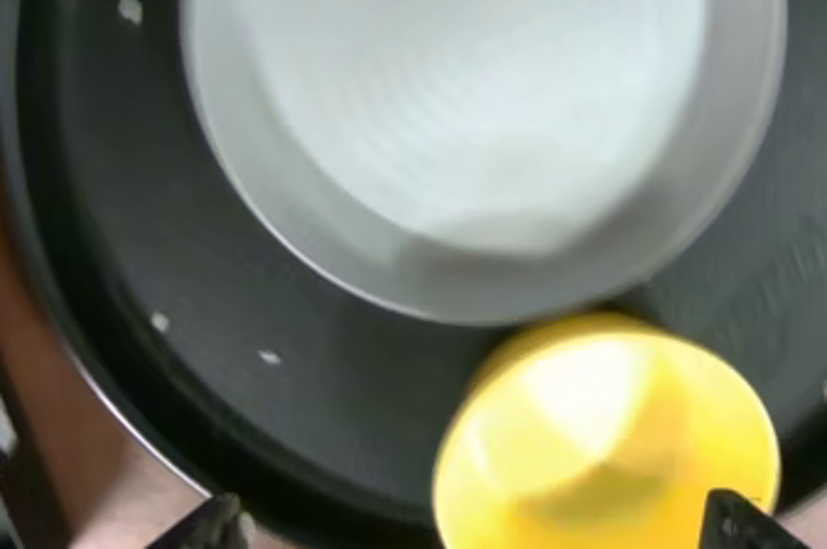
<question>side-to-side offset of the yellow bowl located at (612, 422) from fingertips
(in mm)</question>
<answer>right 54</answer>
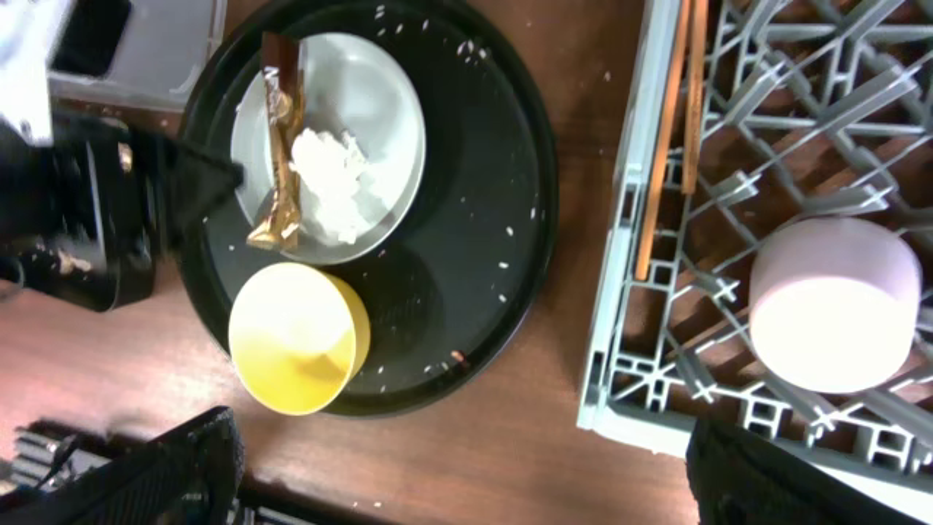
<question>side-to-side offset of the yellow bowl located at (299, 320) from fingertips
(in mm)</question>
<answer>left 146</answer>
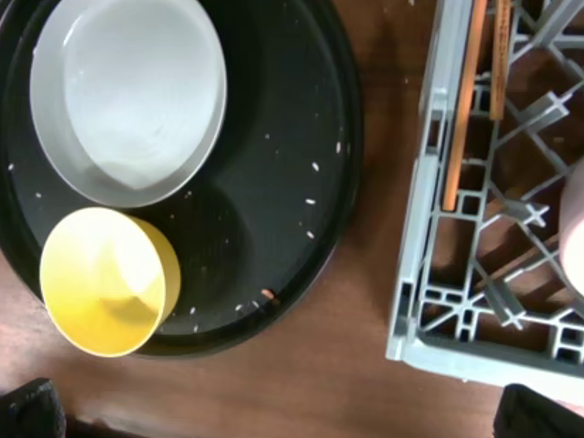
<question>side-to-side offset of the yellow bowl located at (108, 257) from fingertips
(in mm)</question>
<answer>left 153</answer>
